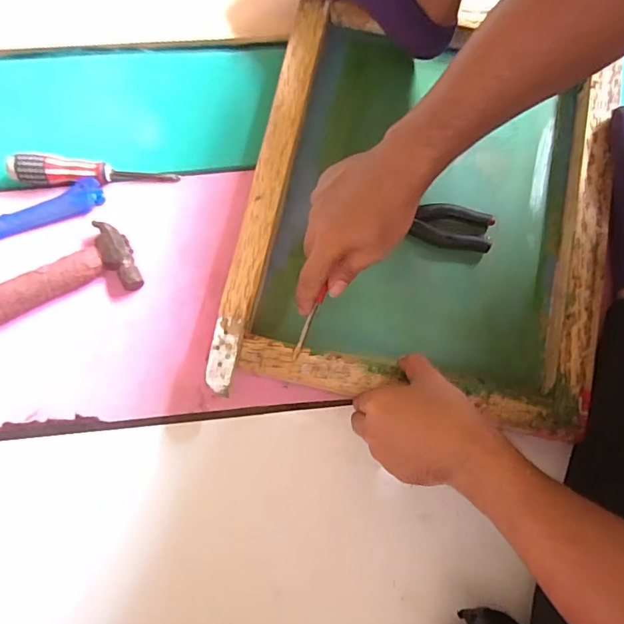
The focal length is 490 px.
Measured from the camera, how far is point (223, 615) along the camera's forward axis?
445 millimetres

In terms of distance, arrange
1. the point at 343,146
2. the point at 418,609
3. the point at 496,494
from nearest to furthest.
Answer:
1. the point at 496,494
2. the point at 418,609
3. the point at 343,146

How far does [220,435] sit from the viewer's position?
0.492m

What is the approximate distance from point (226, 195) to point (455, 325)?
0.959ft

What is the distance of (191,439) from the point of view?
0.489 meters

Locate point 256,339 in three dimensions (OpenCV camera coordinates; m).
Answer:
(-0.054, 0.029, 0.479)

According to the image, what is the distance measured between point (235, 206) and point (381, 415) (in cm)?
29.3

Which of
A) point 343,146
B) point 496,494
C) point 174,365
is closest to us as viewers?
point 496,494

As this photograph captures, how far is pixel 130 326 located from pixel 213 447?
157mm

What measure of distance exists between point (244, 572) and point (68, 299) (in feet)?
1.104

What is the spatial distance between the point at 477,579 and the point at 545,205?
1.330 feet

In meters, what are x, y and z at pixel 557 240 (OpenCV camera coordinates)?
(0.273, -0.077, 0.542)

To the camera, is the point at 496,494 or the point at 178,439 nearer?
the point at 496,494

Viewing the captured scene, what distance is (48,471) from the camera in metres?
0.485

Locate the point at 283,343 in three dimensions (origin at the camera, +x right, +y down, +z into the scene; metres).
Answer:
(-0.028, 0.033, 0.480)

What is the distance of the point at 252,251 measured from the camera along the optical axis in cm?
50.4

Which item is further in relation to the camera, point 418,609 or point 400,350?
point 400,350

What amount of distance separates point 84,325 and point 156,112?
0.270 metres

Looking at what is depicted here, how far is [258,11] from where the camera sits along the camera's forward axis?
0.620 metres

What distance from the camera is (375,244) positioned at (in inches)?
16.86

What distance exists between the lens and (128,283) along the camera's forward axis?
0.514 m

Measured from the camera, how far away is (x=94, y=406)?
0.496 metres

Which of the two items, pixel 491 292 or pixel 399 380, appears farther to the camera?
pixel 491 292
